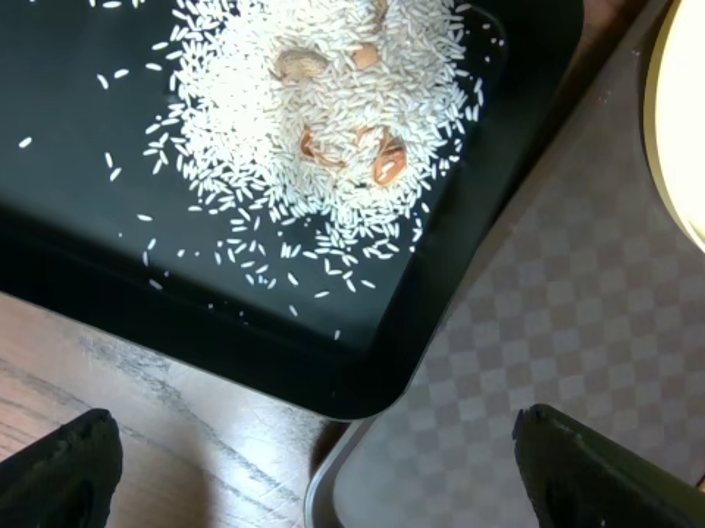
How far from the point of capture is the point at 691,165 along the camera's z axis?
225 mm

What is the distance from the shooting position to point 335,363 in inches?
8.79

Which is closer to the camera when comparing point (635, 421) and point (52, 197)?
point (52, 197)

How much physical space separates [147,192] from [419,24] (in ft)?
0.440

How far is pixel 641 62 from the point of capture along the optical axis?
0.213 meters

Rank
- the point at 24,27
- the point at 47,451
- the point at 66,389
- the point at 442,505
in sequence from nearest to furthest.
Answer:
the point at 47,451 → the point at 24,27 → the point at 66,389 → the point at 442,505

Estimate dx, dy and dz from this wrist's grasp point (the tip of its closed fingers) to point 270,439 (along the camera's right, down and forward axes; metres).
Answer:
(-0.033, 0.055, 0.143)

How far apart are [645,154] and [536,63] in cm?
7.1

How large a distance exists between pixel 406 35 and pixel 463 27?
0.026 meters

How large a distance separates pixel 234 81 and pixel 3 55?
0.314 ft

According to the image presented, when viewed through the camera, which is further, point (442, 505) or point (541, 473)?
point (442, 505)

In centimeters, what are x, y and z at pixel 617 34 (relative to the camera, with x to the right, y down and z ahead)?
(11.3, -9.8, 21.1)

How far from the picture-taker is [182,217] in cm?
20.5

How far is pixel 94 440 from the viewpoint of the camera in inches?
3.31

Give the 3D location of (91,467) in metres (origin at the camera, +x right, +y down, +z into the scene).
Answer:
(-0.048, 0.037, 0.083)

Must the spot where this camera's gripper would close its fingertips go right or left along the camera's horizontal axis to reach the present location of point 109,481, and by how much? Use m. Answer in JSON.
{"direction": "left", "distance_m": 0.040}

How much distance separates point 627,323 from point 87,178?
0.848 feet

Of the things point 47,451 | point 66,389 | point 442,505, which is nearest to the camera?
point 47,451

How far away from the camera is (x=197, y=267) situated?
211 millimetres

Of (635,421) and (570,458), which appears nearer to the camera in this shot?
(570,458)

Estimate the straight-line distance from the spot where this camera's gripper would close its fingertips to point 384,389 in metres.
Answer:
0.107

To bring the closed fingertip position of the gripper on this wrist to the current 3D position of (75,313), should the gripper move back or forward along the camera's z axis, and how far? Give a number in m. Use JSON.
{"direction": "forward", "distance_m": 0.077}

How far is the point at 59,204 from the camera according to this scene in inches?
7.82

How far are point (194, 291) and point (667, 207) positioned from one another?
217 mm

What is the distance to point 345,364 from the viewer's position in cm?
22.4

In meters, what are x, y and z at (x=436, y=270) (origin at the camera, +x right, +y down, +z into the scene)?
(0.035, 0.003, 0.206)

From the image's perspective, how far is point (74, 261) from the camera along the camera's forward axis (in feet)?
0.665
